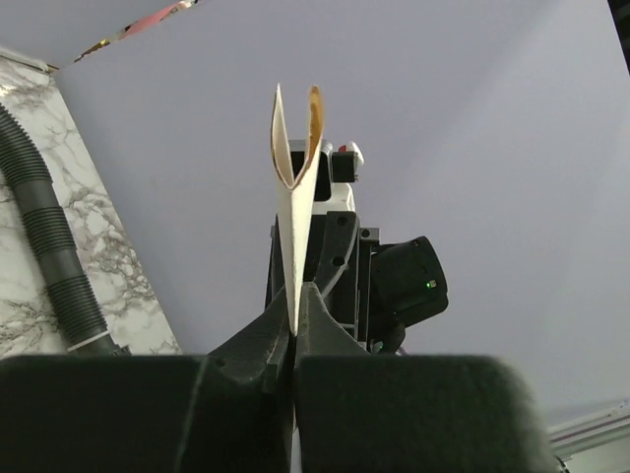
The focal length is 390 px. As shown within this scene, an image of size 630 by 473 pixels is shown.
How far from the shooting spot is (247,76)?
710 mm

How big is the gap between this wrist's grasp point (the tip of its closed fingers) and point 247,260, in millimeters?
628

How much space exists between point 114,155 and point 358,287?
66.2 cm

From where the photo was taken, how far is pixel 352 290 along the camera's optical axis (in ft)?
0.825

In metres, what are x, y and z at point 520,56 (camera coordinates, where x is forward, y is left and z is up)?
(0.661, -0.350, 0.319)

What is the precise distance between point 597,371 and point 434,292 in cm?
66.8

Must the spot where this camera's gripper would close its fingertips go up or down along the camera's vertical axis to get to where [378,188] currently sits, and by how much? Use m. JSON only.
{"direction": "up", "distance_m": 0.116}

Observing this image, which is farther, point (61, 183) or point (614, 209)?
point (614, 209)

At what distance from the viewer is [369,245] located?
27.8 cm

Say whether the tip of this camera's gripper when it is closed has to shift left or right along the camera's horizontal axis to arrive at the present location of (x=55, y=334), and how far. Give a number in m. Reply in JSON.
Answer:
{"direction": "left", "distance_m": 0.328}

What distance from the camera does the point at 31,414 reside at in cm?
3.0

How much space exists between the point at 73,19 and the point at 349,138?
1.616 ft

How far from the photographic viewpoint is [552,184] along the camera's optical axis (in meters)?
0.696

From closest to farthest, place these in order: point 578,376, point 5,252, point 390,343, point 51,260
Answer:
point 390,343, point 5,252, point 51,260, point 578,376

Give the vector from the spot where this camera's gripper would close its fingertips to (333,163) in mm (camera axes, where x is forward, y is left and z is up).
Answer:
(137, -18, 77)

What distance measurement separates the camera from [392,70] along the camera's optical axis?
685 millimetres

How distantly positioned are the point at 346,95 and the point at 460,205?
0.953ft

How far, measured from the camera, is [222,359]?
0.074 metres

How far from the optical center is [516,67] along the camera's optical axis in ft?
2.182

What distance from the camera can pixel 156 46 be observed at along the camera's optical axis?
71.3 centimetres

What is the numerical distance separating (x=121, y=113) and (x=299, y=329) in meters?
0.783

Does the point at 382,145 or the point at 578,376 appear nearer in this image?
the point at 382,145

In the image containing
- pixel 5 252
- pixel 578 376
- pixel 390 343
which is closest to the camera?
pixel 390 343

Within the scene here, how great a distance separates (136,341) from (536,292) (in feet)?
2.404

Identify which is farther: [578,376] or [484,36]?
[578,376]

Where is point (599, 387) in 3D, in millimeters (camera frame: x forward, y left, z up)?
(766, -565, -294)

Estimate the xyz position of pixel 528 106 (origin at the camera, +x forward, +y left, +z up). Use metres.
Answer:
(0.675, -0.370, 0.237)
